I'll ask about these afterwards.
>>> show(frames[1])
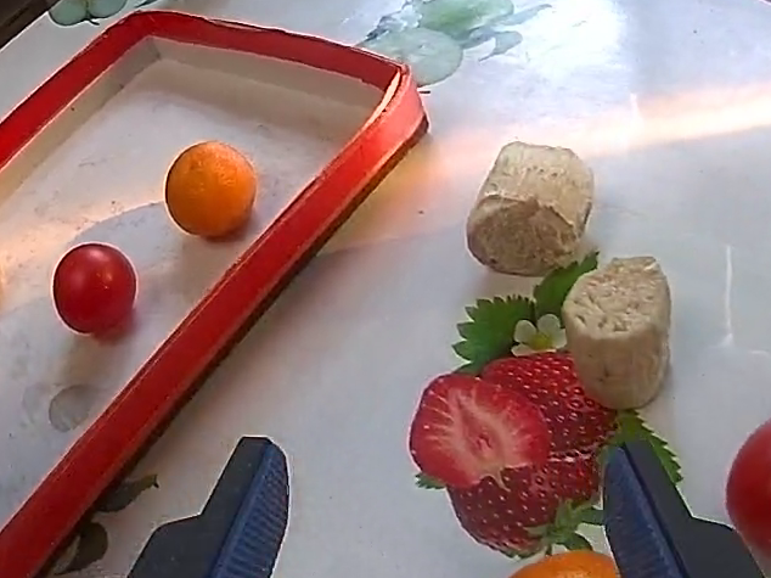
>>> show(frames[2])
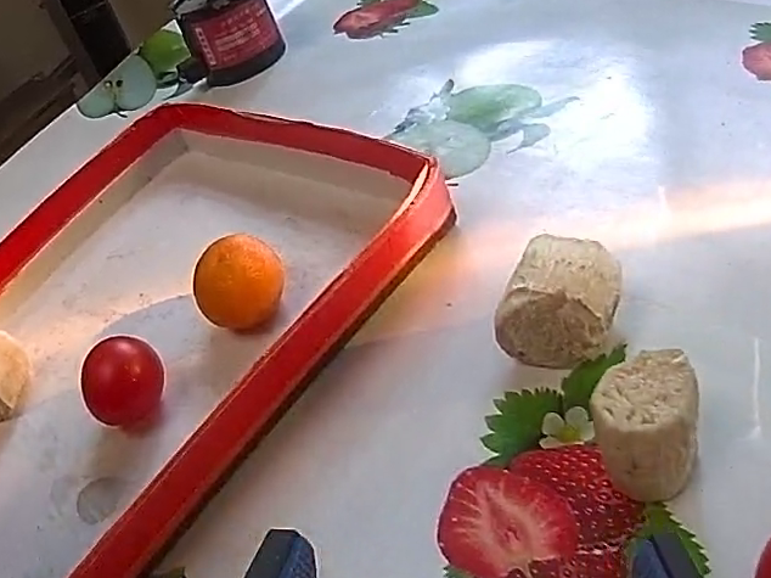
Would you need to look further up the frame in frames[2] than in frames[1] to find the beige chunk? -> no
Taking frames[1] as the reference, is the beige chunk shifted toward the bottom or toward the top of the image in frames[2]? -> toward the bottom
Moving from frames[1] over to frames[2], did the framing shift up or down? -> up
